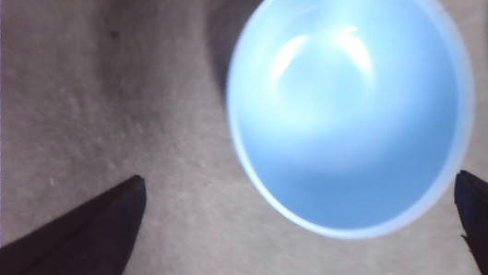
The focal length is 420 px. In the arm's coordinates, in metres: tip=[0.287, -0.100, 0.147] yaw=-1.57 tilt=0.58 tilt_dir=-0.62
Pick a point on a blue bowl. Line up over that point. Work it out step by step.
Blue bowl: pixel (349, 78)
Where the gripper would land: (247, 165)
Gap right in the picture ≈ 0.074 m
Gap up in the picture ≈ 0.047 m
Picture right, in the arm's axes = (cos(yaw), sin(yaw)) = (cos(-1.57), sin(-1.57)) = (0.001, -1.000)
Picture up, in the arm's axes = (-sin(yaw), cos(yaw)) = (1.000, 0.001)
Move = gap right · picture right + gap up · picture up = 0.074 · (0.001, -1.000) + 0.047 · (1.000, 0.001) = (0.047, -0.074) m
Goal = tip + move = (0.287, -0.100) + (0.047, -0.074) = (0.334, -0.174) m
Length of the move = √(0.047² + (-0.074)²) = 0.088 m
Lined up already (within 0.02 m)? 0.088 ≥ 0.02, so no
